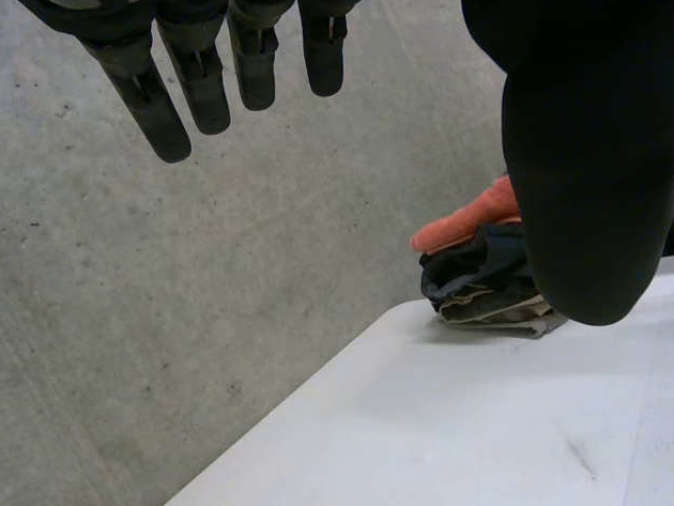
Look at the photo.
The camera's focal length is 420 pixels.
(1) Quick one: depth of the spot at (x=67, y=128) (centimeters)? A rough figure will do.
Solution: 61 centimeters
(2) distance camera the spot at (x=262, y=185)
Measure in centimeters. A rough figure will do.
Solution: 82 centimeters
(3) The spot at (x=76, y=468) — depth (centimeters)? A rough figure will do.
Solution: 53 centimeters
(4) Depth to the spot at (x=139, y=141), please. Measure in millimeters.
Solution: 677 millimeters
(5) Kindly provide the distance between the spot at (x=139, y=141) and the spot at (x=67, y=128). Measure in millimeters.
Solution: 100 millimeters
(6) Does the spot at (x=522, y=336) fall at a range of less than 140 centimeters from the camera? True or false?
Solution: True
